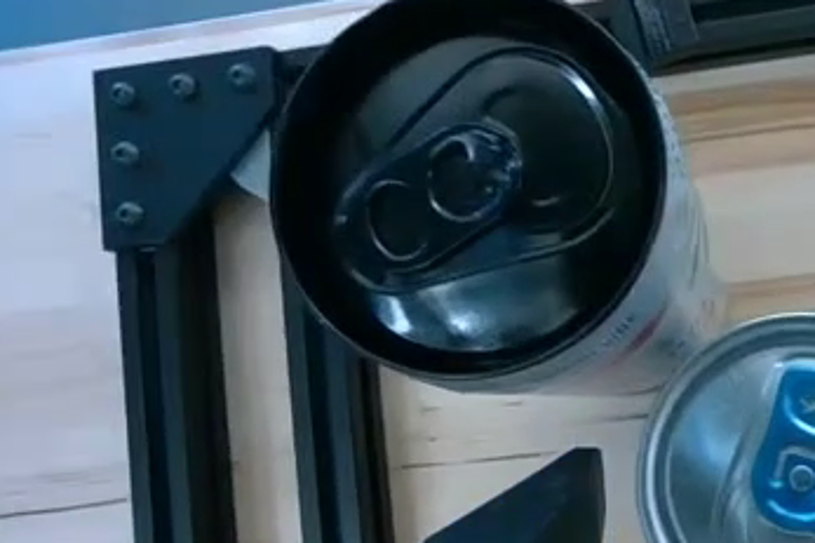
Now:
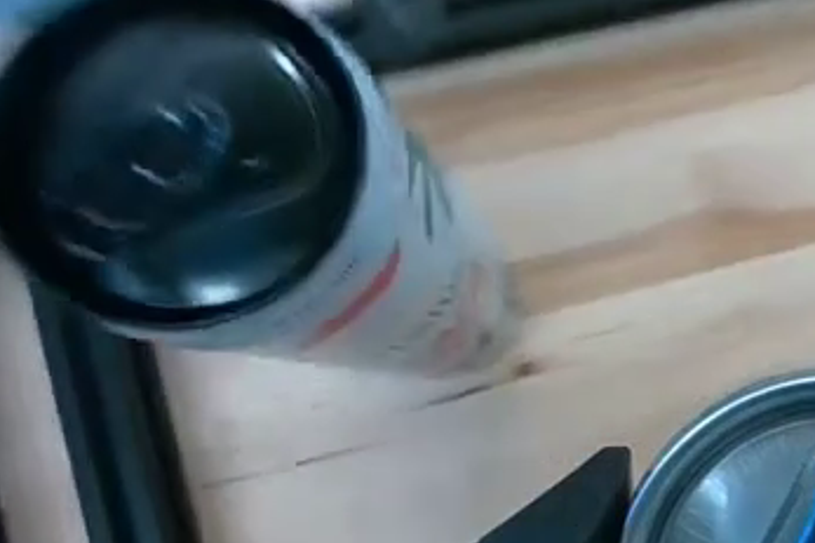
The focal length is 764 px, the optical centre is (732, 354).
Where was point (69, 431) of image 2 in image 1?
[295, 394]
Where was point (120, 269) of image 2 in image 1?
[396, 302]
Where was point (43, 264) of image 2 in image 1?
[318, 290]
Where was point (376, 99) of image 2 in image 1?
[676, 140]
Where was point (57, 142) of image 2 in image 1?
[354, 160]
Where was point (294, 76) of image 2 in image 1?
[596, 108]
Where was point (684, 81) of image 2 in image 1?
out of view
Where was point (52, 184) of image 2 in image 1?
[344, 205]
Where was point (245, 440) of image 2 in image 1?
[444, 427]
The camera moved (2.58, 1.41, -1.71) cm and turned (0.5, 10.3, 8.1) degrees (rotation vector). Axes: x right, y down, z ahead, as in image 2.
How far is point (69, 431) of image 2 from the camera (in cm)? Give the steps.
Same point in image 1: (295, 394)
Lens distortion: too large to triangulate
Depth by eye ≈ 23.5 cm
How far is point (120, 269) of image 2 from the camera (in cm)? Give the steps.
Same point in image 1: (396, 302)
Lens distortion: too large to triangulate
Depth by eye ≈ 11.0 cm
